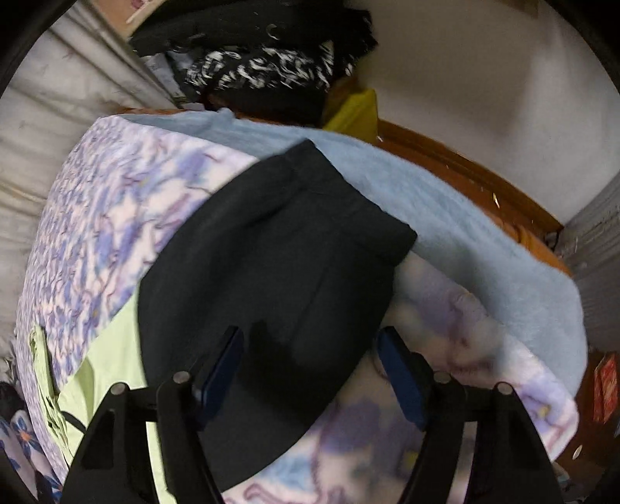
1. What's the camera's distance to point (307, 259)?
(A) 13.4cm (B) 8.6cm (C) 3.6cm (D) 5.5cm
(A) 13.4cm
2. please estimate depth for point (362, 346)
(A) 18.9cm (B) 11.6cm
(B) 11.6cm
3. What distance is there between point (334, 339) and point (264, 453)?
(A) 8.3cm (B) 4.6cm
(A) 8.3cm
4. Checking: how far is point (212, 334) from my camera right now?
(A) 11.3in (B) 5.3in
(B) 5.3in
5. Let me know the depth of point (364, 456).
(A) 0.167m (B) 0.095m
(B) 0.095m
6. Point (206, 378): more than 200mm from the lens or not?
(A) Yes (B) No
(B) No
